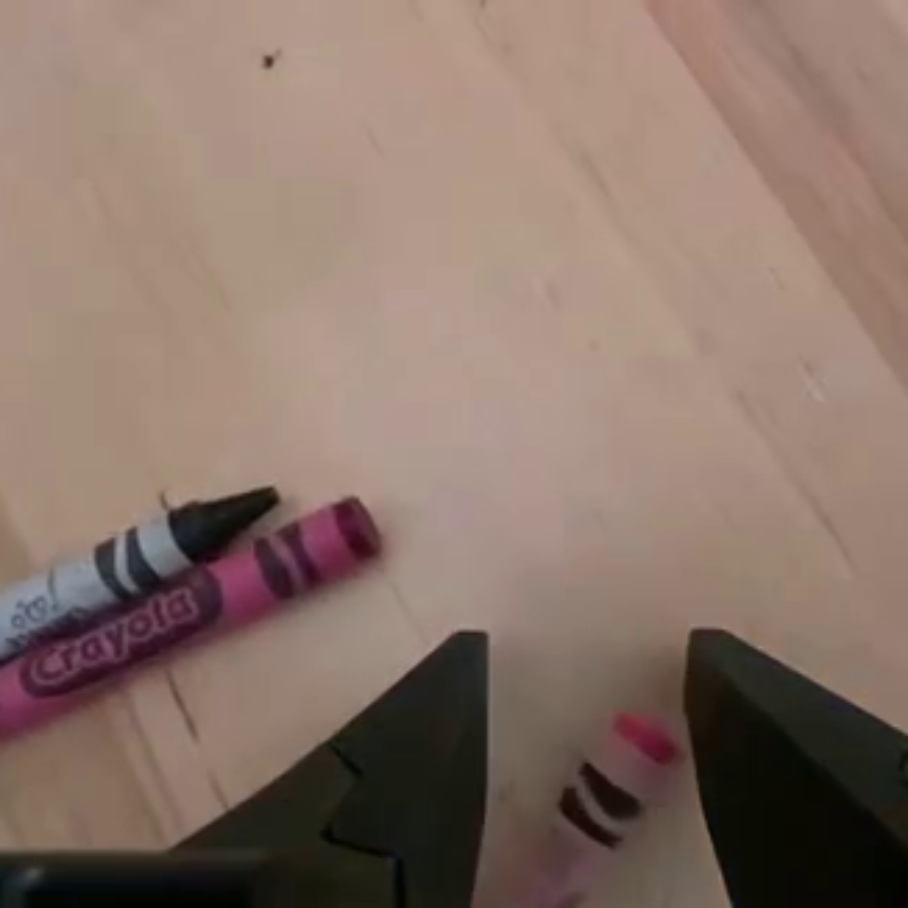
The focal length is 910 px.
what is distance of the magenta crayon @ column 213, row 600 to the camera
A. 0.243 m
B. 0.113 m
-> B
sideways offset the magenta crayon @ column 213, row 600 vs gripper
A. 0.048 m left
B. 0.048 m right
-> A
